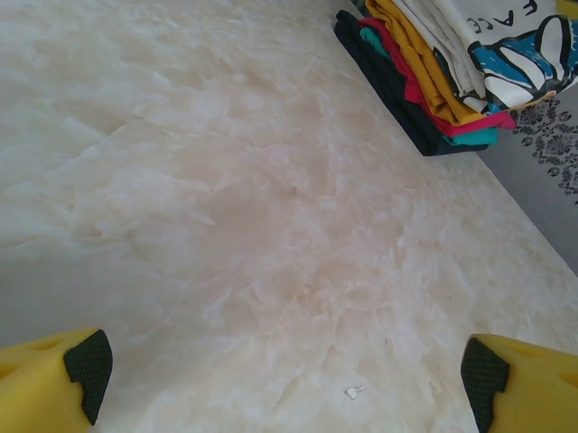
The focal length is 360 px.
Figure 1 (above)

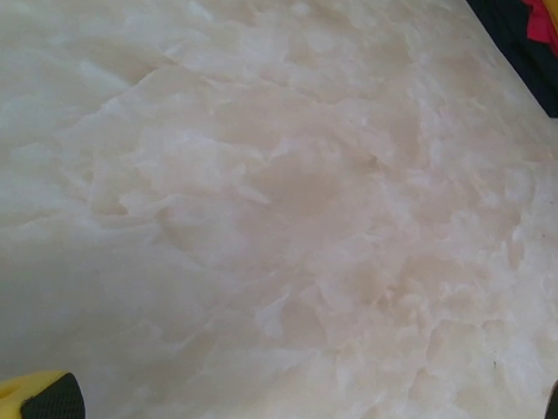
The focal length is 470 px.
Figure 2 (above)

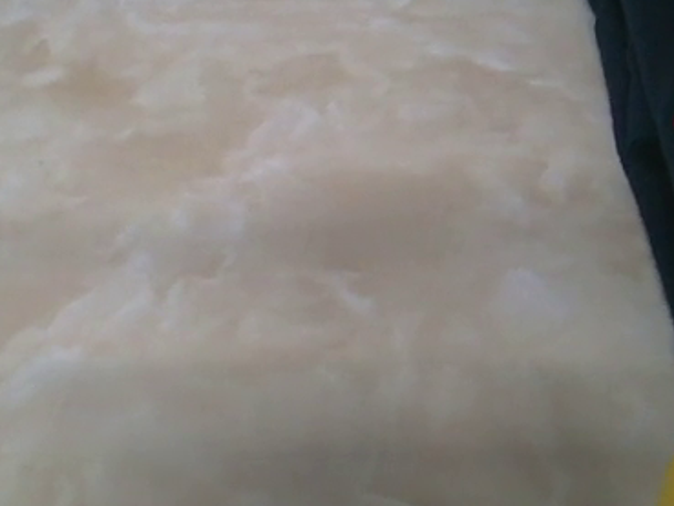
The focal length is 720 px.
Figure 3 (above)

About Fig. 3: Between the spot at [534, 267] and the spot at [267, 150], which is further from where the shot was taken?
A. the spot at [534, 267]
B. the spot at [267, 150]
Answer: B
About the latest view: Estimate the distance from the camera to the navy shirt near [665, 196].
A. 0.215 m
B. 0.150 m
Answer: A
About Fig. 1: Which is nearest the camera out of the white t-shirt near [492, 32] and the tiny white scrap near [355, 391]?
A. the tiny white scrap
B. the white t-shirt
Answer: A
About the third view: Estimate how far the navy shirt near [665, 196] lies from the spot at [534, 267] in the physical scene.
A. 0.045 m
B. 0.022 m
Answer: A
